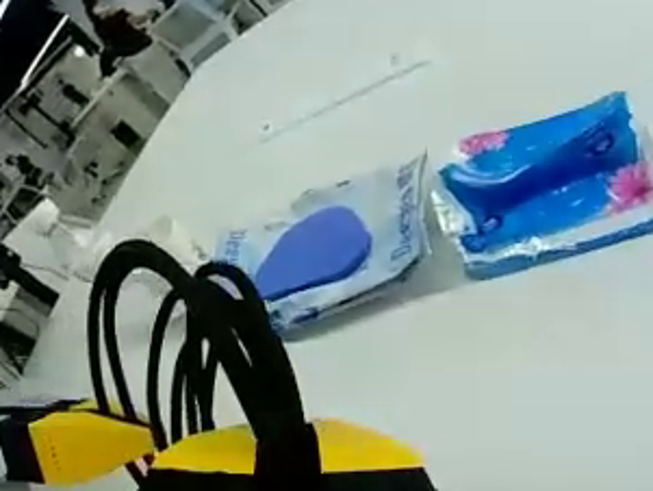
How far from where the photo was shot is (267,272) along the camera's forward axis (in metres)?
0.373

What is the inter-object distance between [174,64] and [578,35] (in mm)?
3682

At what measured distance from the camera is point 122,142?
4.372m

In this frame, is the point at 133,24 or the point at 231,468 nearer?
the point at 231,468

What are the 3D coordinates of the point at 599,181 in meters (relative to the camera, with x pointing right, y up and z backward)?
(0.160, 0.034, -0.231)

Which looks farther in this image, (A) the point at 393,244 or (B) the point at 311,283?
(B) the point at 311,283

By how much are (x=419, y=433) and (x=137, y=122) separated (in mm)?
4600

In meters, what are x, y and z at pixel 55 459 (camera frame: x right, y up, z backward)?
(-0.099, -0.084, -0.137)

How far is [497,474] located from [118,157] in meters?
4.842

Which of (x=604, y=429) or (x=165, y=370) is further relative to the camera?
(x=165, y=370)

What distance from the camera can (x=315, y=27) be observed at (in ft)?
2.423

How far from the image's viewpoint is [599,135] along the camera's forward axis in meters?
0.220

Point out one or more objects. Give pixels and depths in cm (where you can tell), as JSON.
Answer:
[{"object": "small blue tissue pack", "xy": [558, 181], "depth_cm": 24.5}, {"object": "cable", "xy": [200, 329]}, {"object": "blue-and-white flat pack", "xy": [324, 248], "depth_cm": 34.1}]

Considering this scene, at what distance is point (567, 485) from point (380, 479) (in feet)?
0.470

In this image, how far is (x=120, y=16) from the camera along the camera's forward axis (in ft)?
9.938

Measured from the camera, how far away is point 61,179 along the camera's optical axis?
4.271 meters

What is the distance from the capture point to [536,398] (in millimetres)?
196

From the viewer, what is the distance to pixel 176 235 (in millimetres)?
382
